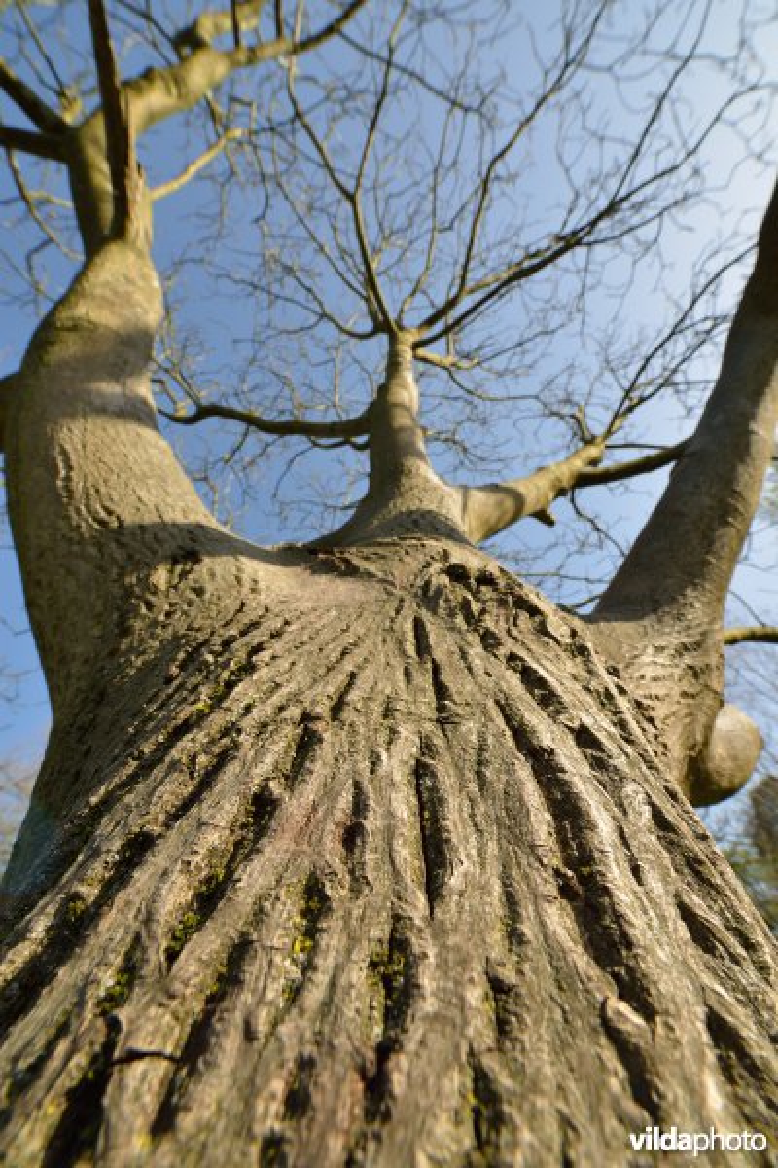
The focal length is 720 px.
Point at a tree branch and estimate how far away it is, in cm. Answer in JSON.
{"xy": [273, 425], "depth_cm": 342.6}
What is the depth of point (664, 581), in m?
1.659
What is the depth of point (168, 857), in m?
0.827
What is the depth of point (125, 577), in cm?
131.8
